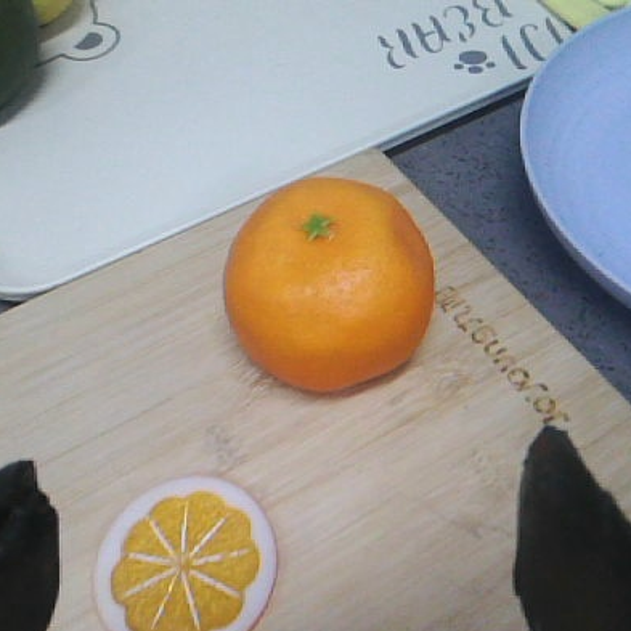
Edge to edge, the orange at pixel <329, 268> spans 7 cm.
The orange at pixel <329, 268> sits 26 cm from the camera.
